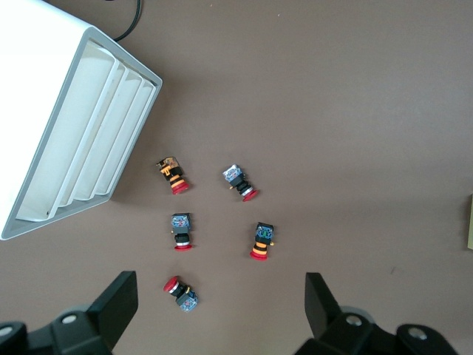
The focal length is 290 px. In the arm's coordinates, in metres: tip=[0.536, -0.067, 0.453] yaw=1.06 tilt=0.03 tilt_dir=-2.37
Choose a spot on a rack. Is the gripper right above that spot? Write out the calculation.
Rack: at (43, 110)
Spot straight below the gripper: (240, 194)
Gap right in the image ~ -0.220 m
Gap up in the image ~ 0.135 m
Image right, in the arm's axes = (cos(yaw), sin(yaw)) = (cos(1.06), sin(1.06)) = (0.489, 0.872)
Image up, in the arm's axes = (-sin(yaw), cos(yaw)) = (-0.872, 0.489)
Move = gap right * image right + gap up * image up = -0.220 * (0.489, 0.872) + 0.135 * (-0.872, 0.489) = (-0.225, -0.126) m
Target = tip + move = (0.536, -0.067) + (-0.225, -0.126) = (0.311, -0.193) m
Length of the move = sqrt((-0.225)**2 + (-0.126)**2) = 0.258 m
Lined up (within 0.02 m)? 0.258 >= 0.02, so no
